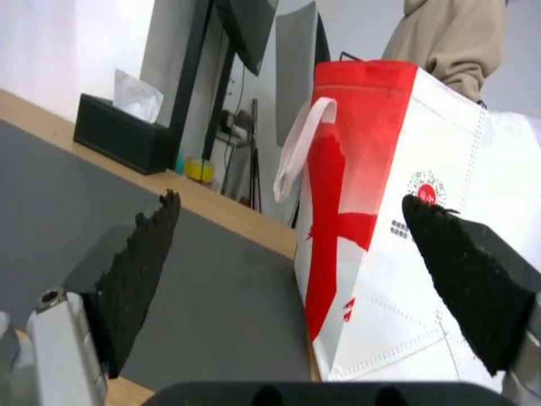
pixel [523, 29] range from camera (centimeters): 261.3
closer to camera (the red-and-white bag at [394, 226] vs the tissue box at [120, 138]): red-and-white bag
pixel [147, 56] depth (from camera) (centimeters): 85.9
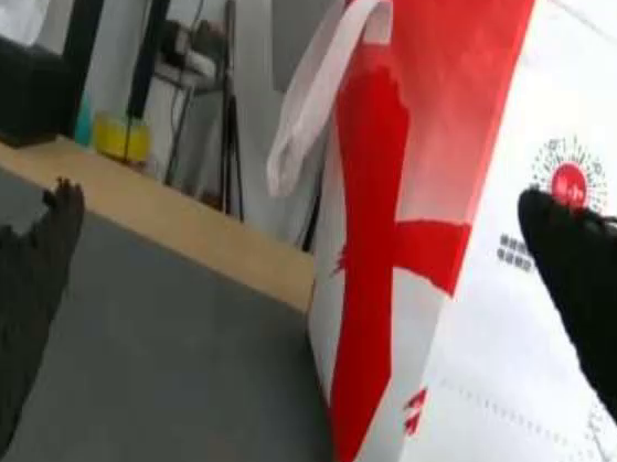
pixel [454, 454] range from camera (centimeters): 32.6
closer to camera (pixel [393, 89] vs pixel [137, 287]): pixel [393, 89]
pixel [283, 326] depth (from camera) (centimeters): 57.4
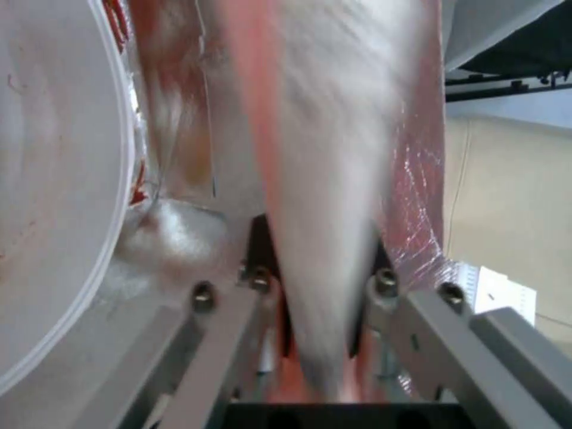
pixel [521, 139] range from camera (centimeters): 51.0
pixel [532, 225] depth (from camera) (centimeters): 46.4
